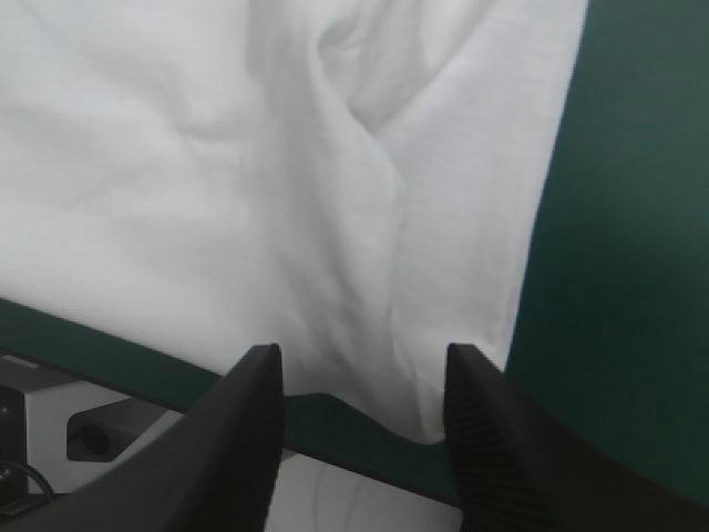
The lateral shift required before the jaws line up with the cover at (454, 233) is 0.9 inches to the right.
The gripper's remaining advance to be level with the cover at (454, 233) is 1.0 inches.
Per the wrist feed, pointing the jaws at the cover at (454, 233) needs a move up.
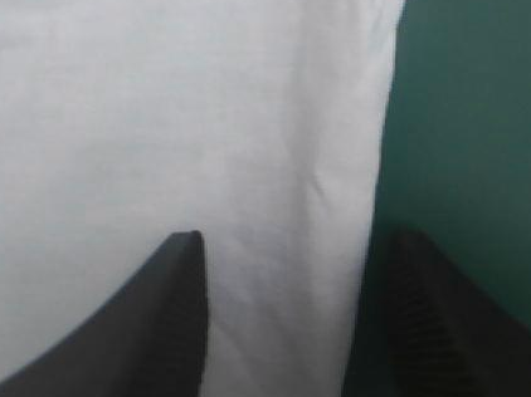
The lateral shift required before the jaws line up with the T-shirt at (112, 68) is 1.5 inches to the left.
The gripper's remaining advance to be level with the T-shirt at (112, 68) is 0.9 inches.
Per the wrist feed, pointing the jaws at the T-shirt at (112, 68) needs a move up.
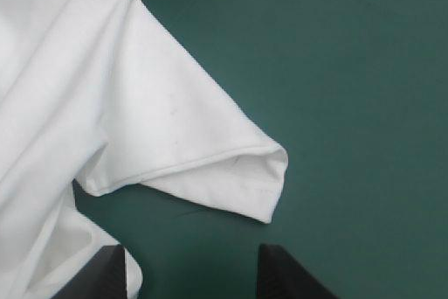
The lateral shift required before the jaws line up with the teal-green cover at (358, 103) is 3.6 inches to the right.
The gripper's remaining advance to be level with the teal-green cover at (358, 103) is 5.0 inches.
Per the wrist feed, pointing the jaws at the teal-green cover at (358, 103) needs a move up.
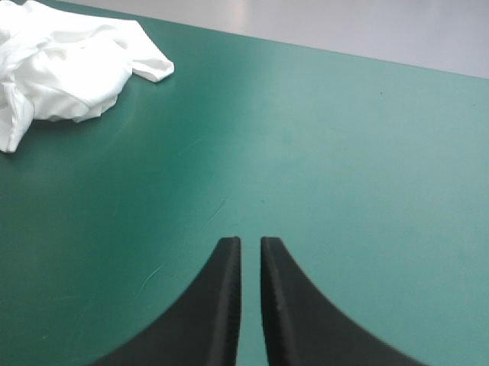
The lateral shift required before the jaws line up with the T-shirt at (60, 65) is 7.3 inches to the left.
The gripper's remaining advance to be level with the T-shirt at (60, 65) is 11.4 inches.
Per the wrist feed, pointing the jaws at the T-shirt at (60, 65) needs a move up.
